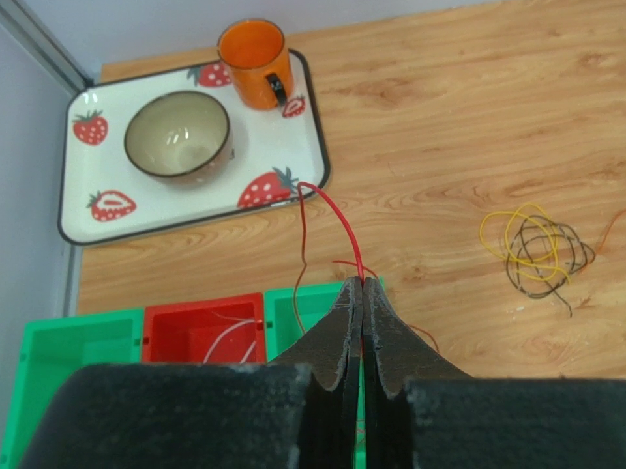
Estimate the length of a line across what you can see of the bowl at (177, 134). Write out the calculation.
Physical span ≈ 12.9 cm
Edge pixels: (129, 158), (225, 110)
Span in the image = √((225 - 129)² + (158 - 110)²) = 107 px
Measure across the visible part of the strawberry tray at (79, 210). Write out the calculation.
Physical span ≈ 35.3 cm
Edge pixels: (62, 172), (319, 119)
Span in the image = √((319 - 62)² + (172 - 119)²) = 262 px
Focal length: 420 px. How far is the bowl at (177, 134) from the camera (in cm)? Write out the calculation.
Distance from the camera = focal length · physical span / span in the image = 420 · 12.9 / 107 = 50.6 cm
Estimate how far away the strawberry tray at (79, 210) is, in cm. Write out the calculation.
Distance from the camera = focal length · physical span / span in the image = 420 · 35.3 / 262 = 56.6 cm
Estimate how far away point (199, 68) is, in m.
0.639
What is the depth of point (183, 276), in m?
0.517
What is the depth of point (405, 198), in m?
0.544
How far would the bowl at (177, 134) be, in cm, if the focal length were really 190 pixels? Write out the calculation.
Distance from the camera = focal length · physical span / span in the image = 190 · 12.9 / 107 = 22.9 cm
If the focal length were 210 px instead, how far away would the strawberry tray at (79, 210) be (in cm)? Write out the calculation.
Distance from the camera = focal length · physical span / span in the image = 210 · 35.3 / 262 = 28.3 cm
